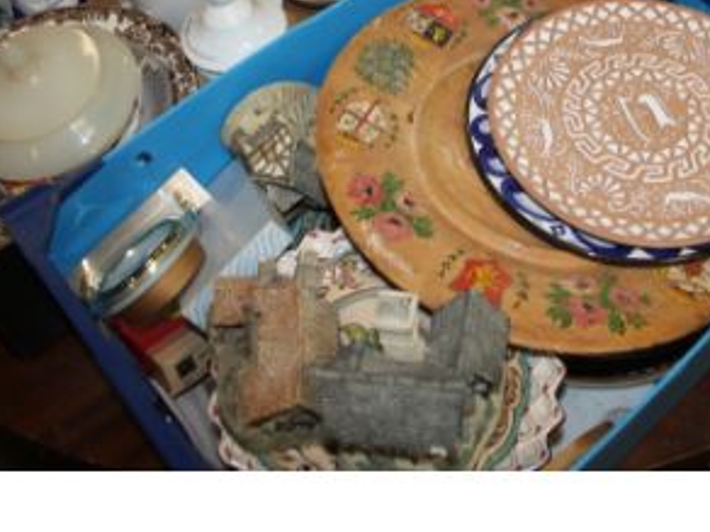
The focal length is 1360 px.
Tell me the distance between the camera and the point at (x=195, y=300). Give it in centimetres. Tell me briefly. Its depth is about 104.3cm.
How far is the blue and white porcelain plate located at (x=536, y=207) from me, looking through this camera? Give it in centimetres. Tell me briefly. It's roughly 100.7cm from the lens.
Report the depth value at the white ceramic lidded tureen located at (x=49, y=103). Give it in centimetres. Tell me briefly. Depth: 106.8cm.
